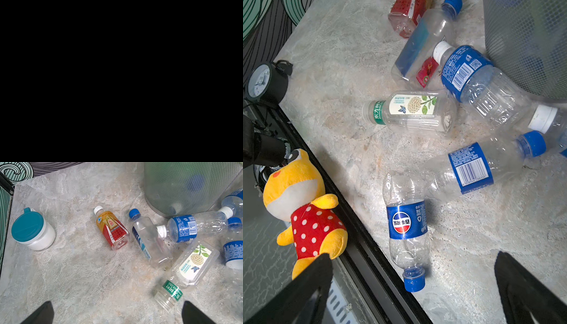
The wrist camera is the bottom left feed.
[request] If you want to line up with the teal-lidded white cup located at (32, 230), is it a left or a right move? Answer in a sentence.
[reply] To line up with the teal-lidded white cup located at (32, 230), the gripper must shift left.
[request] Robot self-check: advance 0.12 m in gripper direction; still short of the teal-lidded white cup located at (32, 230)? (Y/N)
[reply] Y
